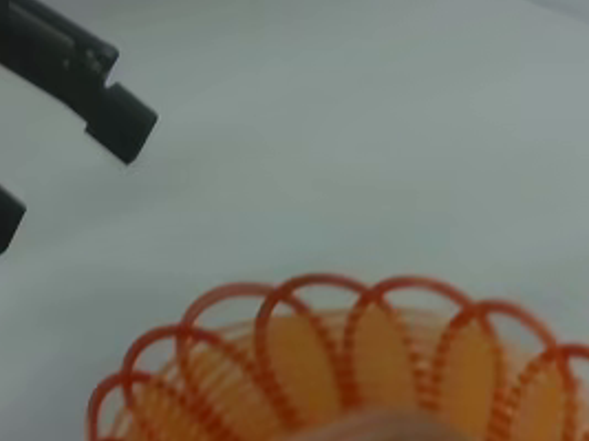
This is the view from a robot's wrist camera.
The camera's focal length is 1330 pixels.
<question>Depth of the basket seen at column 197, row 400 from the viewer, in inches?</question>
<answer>15.5 inches</answer>
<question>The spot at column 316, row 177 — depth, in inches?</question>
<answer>21.6 inches</answer>
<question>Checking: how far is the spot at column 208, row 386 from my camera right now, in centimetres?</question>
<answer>39.5 centimetres</answer>
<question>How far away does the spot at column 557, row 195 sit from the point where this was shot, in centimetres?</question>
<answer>50.4 centimetres</answer>
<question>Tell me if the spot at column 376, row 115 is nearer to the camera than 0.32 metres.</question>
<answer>No</answer>
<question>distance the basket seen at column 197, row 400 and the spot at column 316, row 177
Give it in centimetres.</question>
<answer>17.5 centimetres</answer>
